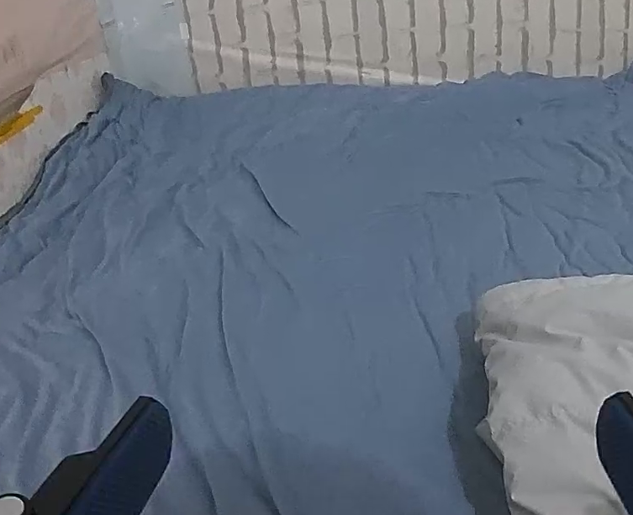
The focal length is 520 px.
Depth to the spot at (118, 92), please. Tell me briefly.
About 55.4 in from the camera.
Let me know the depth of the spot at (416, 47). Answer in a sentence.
It's about 54.3 in away.
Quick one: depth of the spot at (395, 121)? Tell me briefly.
Maybe 43.5 in.
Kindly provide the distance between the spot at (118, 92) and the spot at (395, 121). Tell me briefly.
~32.8 in
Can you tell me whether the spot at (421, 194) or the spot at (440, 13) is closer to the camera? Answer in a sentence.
The spot at (421, 194) is nearer.
